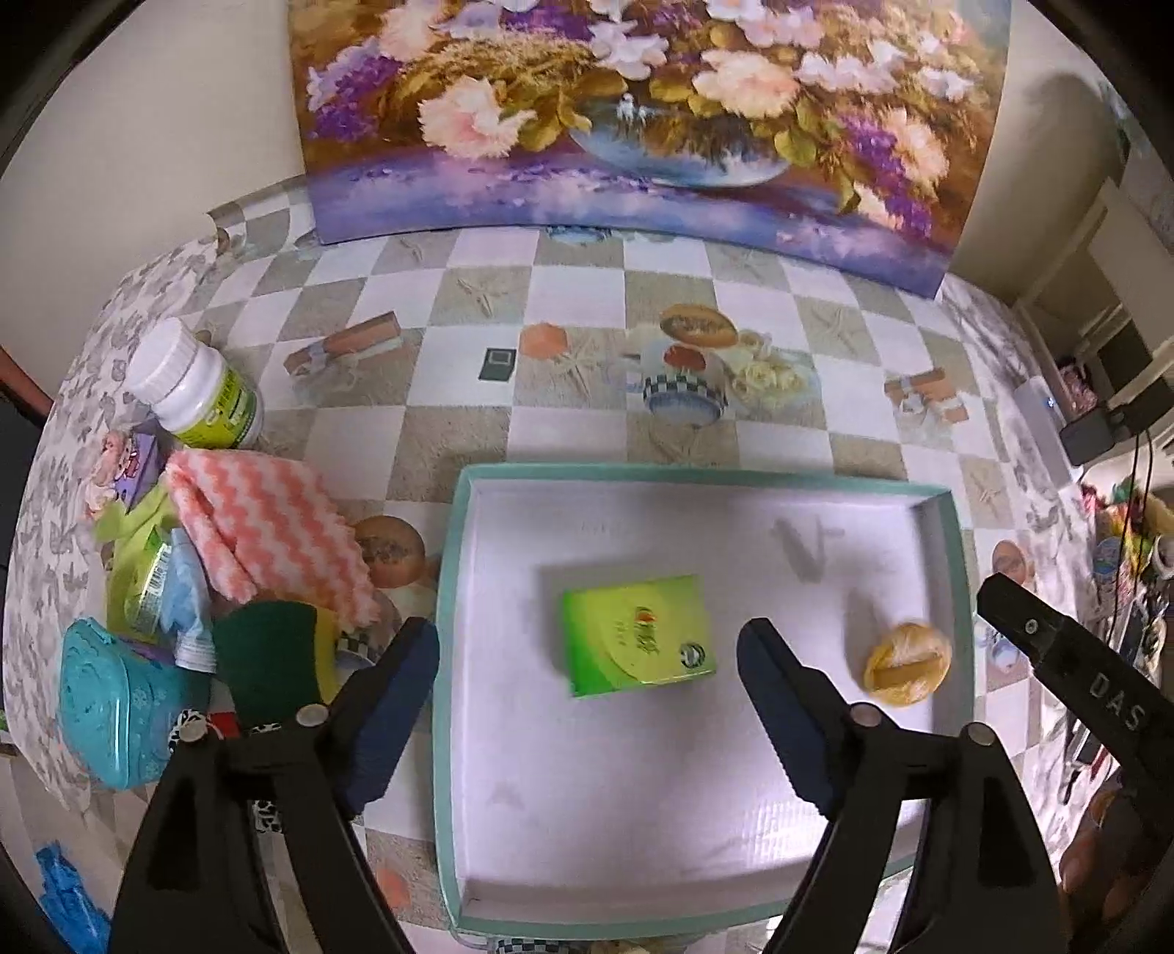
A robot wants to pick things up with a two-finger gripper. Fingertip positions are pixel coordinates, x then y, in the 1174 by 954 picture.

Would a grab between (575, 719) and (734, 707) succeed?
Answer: No

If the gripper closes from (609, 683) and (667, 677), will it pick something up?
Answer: No

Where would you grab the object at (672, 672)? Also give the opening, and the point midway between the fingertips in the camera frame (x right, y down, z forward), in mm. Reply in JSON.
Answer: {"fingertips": [[624, 567], [643, 706]], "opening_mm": 69, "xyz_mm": [23, 63, 208]}

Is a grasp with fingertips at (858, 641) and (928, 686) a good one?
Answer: Yes

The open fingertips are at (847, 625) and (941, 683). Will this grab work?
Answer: Yes

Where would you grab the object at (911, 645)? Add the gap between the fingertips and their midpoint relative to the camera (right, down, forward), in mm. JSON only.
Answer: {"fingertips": [[886, 719], [908, 615]], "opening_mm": 64, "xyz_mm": [181, 94, 201]}

